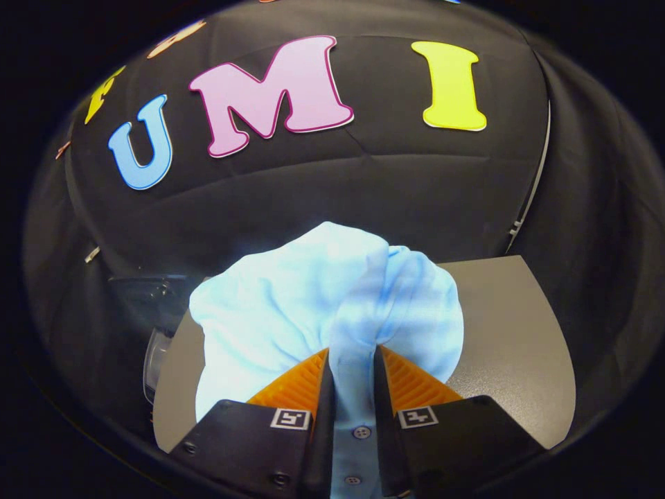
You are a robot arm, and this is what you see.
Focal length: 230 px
(1) What's the range from the camera to point 443,118 in m? Round it. Return JSON.
Solution: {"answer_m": 0.37}
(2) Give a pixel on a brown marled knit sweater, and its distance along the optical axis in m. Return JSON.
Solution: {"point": null, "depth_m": null}
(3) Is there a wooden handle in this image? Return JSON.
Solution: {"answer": false}
(4) Checking: how far is point 461,223 from point 425,385 in m? Round it. Return JSON.
Solution: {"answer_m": 0.59}
